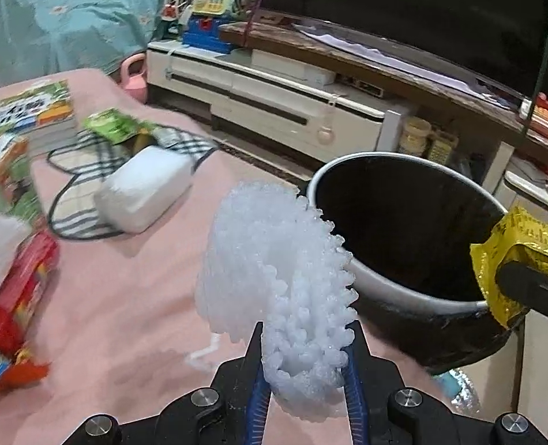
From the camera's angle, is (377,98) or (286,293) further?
(377,98)

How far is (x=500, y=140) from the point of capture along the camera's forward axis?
0.84 meters

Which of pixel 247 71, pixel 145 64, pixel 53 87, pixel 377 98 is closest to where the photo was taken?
pixel 53 87

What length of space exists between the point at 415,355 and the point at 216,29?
1.46 metres

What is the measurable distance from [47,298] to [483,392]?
2.750 ft

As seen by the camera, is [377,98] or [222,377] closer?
[222,377]

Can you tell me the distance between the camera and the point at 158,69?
4.856ft

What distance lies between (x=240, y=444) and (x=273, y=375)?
27 mm

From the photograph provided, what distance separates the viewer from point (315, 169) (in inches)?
49.79

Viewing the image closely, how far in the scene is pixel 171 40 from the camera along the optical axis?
58.82 inches

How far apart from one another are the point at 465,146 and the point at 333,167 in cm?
110.9

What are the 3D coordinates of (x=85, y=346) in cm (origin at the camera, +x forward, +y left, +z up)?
(18.2, 11.4, -7.1)

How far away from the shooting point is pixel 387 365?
88mm

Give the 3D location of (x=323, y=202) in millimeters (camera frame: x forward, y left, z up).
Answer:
(319, -45, 19)

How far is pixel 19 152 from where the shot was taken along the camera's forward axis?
20.2 cm

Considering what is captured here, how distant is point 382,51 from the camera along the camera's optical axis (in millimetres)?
1067

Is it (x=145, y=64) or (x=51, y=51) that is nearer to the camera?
(x=51, y=51)

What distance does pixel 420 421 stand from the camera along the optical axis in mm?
64

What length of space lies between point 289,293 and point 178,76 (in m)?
1.54

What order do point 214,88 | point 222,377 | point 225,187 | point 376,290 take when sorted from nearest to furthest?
point 222,377, point 376,290, point 225,187, point 214,88

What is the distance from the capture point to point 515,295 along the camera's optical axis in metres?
0.14

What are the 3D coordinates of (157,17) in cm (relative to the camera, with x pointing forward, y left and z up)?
(143.4, 57.2, 97.7)

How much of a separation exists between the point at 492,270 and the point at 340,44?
111.8cm
